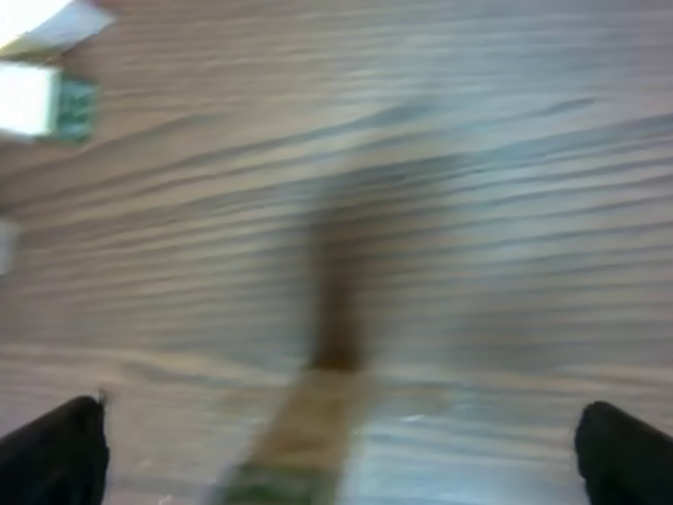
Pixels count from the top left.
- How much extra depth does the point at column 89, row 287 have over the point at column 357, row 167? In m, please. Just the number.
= 0.033
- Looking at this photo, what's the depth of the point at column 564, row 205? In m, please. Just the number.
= 0.206
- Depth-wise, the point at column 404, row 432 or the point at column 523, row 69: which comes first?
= point at column 523, row 69
